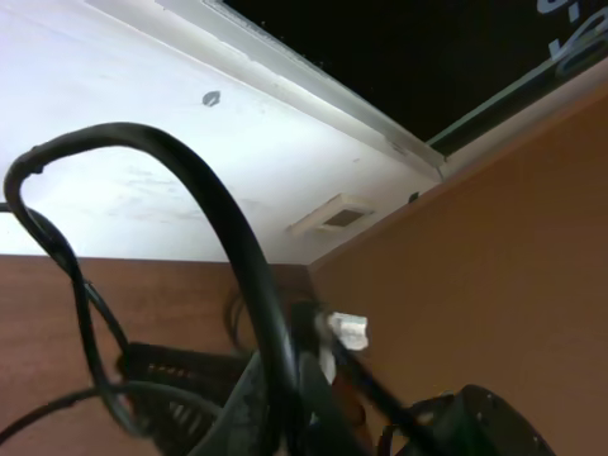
farthest of the spot at pixel (x=394, y=112) and the spot at pixel (x=36, y=299) ... the spot at pixel (x=394, y=112)
farthest of the spot at pixel (x=424, y=327) and the spot at pixel (x=148, y=274) ... the spot at pixel (x=424, y=327)
farthest of the spot at pixel (x=594, y=69) and the spot at pixel (x=128, y=34) ... the spot at pixel (x=594, y=69)
true distance the spot at pixel (x=171, y=329) to the spot at pixel (x=394, y=112) ... 49.2 cm
the spot at pixel (x=171, y=329) distance from viewpoint ... 62.2 cm
the spot at pixel (x=36, y=299) to the spot at pixel (x=128, y=34) straight line ... 36.6 cm
